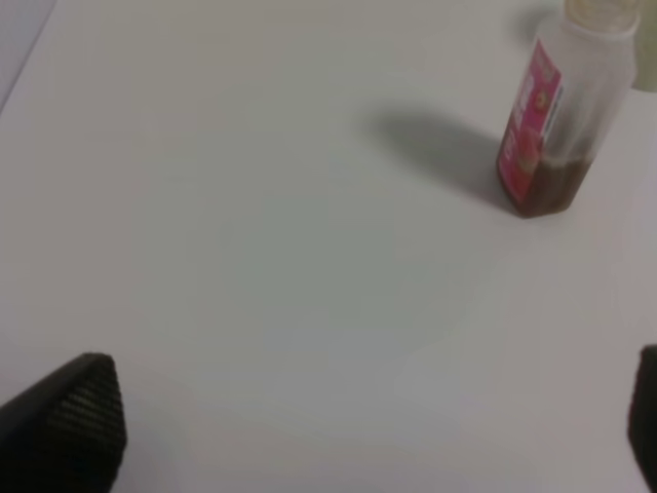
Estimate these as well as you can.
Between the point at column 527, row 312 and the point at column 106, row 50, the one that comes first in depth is the point at column 527, row 312.
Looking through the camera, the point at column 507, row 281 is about 15 inches away.
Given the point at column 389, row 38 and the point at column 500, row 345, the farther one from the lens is the point at column 389, row 38.
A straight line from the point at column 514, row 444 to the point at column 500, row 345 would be 2 inches long.
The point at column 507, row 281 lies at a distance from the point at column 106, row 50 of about 14 inches.
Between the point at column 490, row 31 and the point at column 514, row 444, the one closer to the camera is the point at column 514, row 444.
